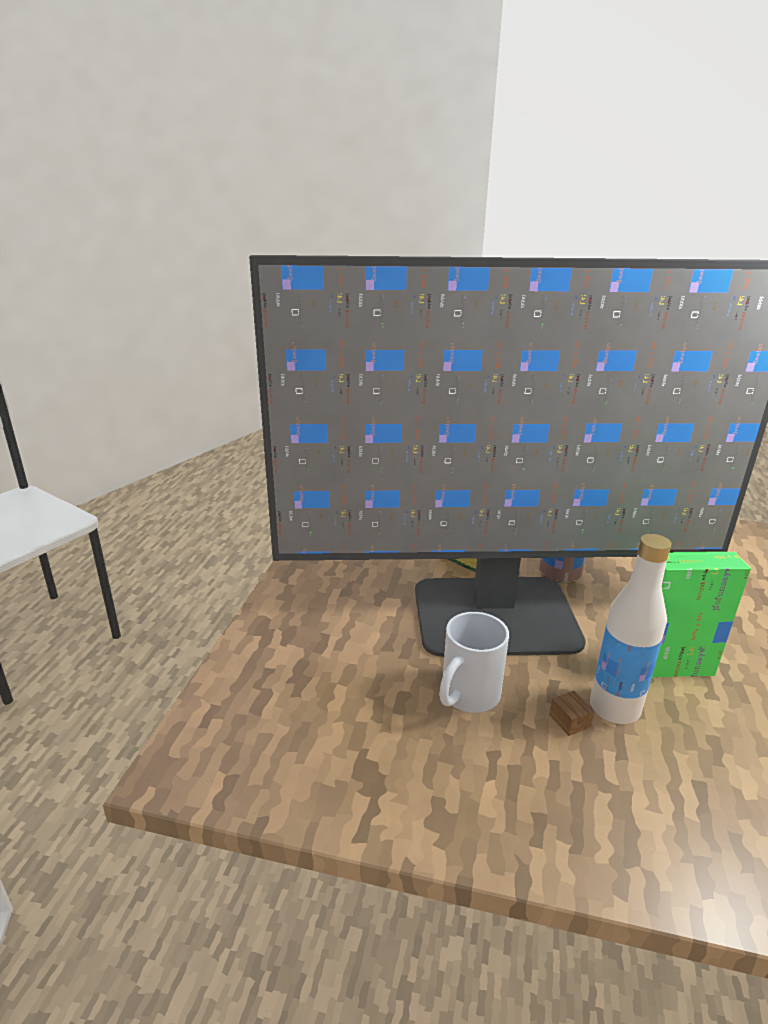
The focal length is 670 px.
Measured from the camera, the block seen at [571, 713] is 75.7 cm away.
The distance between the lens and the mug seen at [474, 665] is 75.7 cm.
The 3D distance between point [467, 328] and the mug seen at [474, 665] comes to 37.9 cm.
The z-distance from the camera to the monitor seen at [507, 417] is 80.2 cm.
